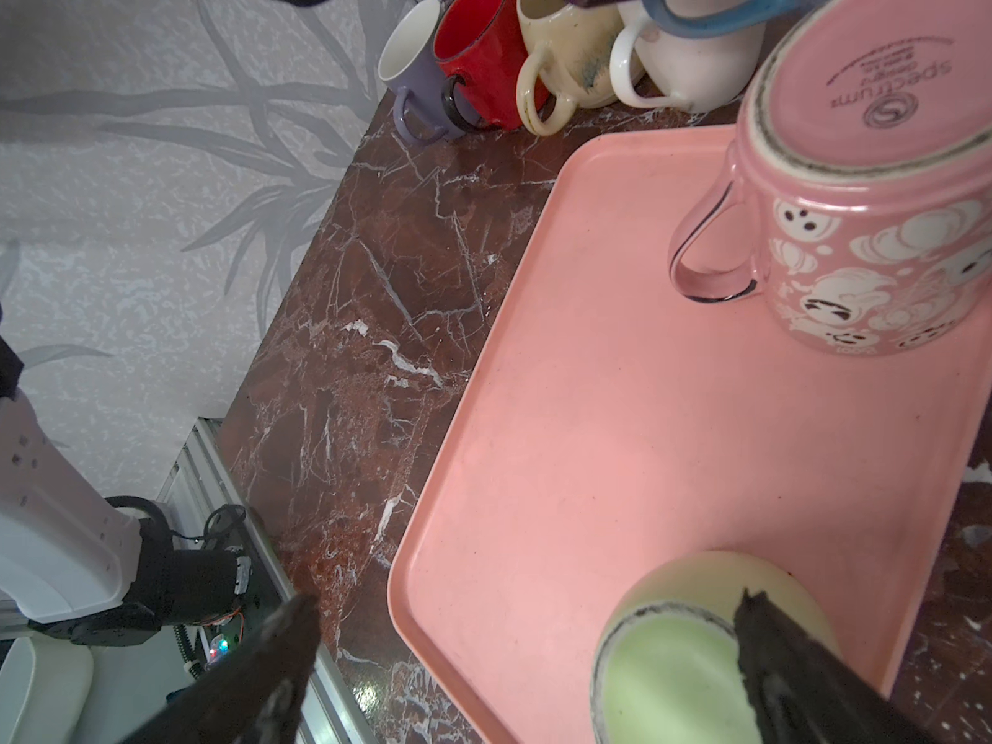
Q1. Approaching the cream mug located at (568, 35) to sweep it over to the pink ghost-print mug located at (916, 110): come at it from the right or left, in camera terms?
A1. left

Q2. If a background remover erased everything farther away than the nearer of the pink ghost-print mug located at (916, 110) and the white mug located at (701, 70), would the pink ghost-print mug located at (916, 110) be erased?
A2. no

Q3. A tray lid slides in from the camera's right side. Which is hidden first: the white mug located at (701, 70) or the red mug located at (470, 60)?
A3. the white mug

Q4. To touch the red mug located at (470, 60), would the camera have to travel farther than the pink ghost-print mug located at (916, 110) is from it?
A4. yes

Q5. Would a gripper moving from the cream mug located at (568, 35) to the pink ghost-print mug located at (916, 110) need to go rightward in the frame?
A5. yes

